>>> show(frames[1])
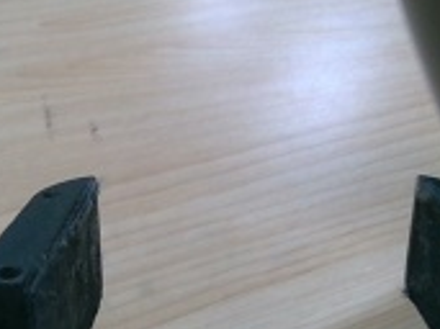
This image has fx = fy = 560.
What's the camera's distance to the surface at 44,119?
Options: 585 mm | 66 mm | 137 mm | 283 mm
283 mm
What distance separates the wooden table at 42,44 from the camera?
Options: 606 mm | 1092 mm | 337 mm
337 mm
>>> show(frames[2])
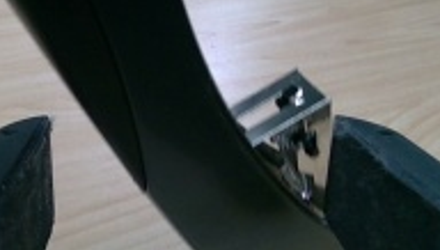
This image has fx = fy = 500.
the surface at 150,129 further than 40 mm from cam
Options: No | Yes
Yes
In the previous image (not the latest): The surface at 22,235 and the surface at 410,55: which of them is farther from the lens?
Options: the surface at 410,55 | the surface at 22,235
the surface at 410,55
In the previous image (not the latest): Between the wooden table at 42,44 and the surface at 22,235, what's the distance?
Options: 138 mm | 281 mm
281 mm
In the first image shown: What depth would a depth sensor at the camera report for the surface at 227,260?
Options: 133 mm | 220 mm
220 mm
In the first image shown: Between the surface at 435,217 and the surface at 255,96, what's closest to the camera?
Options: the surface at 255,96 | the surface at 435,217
the surface at 435,217
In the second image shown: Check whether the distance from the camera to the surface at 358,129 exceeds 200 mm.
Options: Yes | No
No
